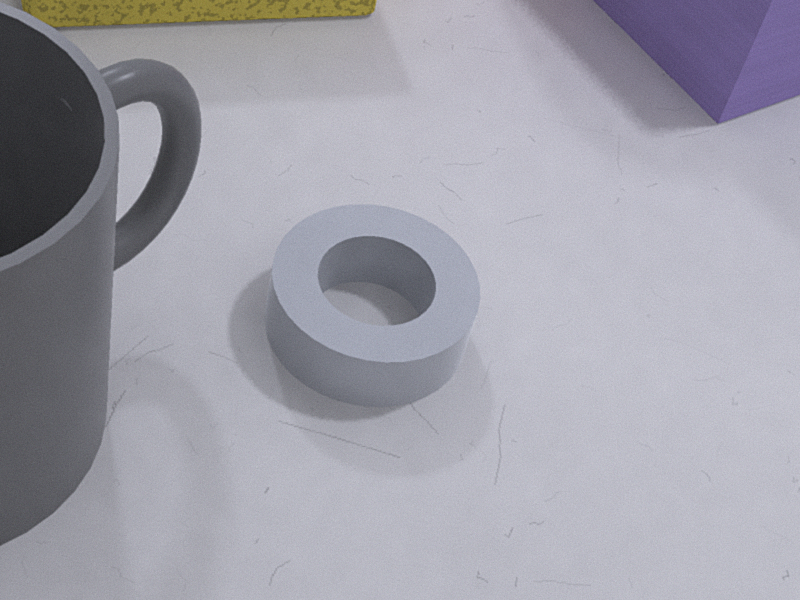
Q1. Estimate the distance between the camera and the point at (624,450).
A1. ~40.3 cm

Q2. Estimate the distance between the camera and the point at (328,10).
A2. ~49.8 cm

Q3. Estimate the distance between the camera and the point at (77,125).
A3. ~33.8 cm

